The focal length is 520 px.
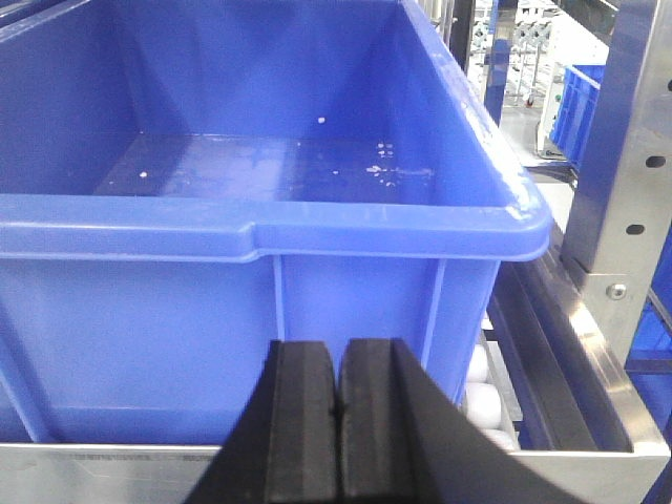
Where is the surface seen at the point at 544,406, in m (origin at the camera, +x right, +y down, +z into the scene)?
(0.139, 0.116, 0.352)

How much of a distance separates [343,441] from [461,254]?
0.138 metres

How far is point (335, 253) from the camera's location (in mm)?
208

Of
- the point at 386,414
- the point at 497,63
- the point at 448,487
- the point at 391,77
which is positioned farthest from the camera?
the point at 497,63

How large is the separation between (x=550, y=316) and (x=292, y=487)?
0.371 meters

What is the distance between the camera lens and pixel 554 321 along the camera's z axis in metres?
0.396

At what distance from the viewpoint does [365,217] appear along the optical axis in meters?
0.206

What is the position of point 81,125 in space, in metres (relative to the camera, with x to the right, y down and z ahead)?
(-0.245, -0.105, 0.507)

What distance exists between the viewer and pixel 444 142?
0.340 m

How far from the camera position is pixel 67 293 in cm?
23.1

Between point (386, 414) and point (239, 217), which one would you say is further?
point (239, 217)

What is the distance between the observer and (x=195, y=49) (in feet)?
1.989

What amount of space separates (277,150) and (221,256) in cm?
44.4

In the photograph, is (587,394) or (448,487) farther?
(587,394)

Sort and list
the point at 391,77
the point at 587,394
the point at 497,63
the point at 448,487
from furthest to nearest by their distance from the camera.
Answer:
the point at 497,63, the point at 391,77, the point at 587,394, the point at 448,487

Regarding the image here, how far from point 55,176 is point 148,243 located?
0.315m

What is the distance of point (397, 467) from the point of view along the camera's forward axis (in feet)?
0.255

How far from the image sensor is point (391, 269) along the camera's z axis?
0.749ft

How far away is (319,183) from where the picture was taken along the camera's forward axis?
56.5 centimetres

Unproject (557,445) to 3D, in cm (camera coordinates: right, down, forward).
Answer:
(13.6, 13.0, 32.3)

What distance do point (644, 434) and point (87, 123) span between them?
525 mm

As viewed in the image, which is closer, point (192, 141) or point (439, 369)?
point (439, 369)

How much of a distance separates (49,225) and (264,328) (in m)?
0.100
